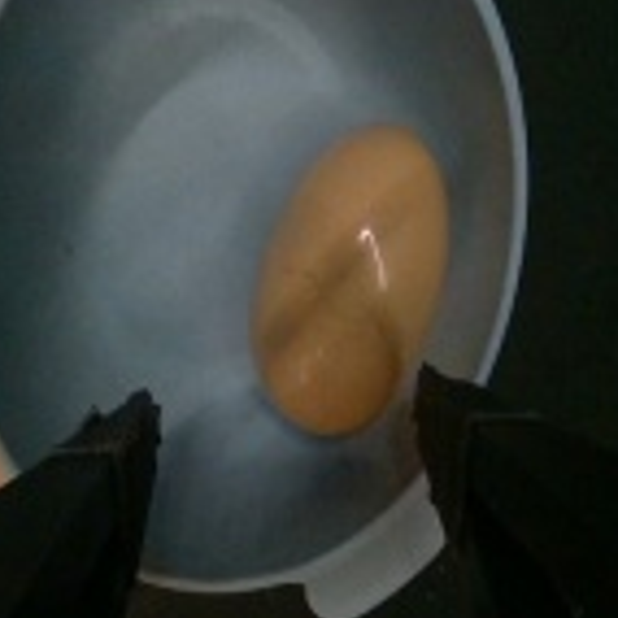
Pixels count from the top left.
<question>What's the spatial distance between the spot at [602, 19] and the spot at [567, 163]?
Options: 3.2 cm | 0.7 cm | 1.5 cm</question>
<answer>3.2 cm</answer>
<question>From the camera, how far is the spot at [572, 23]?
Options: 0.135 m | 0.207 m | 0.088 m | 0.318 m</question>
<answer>0.207 m</answer>
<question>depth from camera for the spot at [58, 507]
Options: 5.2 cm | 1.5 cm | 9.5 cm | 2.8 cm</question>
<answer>9.5 cm</answer>
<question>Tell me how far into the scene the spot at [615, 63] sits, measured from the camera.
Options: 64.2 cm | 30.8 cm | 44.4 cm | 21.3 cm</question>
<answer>21.3 cm</answer>
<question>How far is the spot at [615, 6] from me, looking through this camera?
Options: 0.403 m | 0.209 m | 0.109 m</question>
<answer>0.209 m</answer>
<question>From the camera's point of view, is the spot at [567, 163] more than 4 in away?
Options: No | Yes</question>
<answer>Yes</answer>
